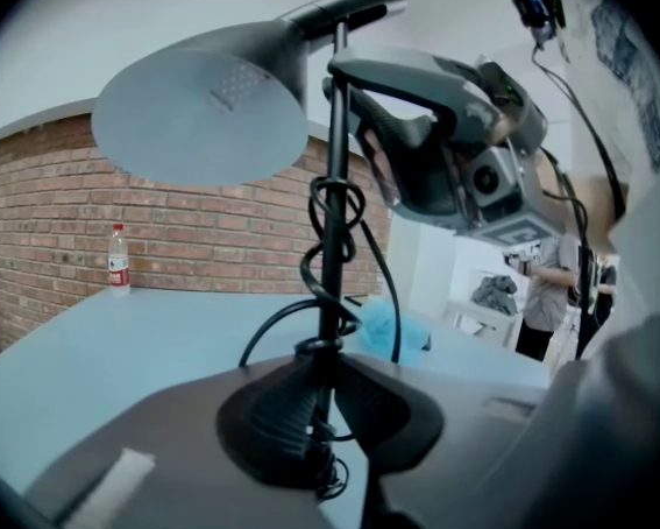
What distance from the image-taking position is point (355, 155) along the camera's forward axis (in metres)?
0.78

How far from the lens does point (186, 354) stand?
0.811 feet

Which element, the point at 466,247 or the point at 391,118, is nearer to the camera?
the point at 391,118

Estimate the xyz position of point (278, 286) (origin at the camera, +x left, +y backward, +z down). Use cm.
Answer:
(21.1, -69.9, 8.9)

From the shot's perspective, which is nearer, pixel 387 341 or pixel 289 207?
pixel 387 341

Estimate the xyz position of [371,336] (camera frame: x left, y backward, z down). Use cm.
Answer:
(-10.0, -39.2, 16.9)

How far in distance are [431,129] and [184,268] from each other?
743 millimetres

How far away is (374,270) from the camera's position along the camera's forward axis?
3.082 feet

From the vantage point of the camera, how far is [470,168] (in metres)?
0.10

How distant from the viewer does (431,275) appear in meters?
0.88

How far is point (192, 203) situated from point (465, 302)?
4.974 ft

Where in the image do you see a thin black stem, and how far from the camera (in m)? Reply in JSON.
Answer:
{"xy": [336, 149], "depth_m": 0.090}

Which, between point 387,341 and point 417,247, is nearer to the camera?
point 387,341

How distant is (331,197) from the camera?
102mm

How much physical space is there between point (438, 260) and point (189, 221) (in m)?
1.17

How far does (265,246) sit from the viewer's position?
65.5cm

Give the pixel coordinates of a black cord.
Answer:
[309,269]

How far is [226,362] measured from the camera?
0.26 meters

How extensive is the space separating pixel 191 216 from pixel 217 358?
1.675 ft
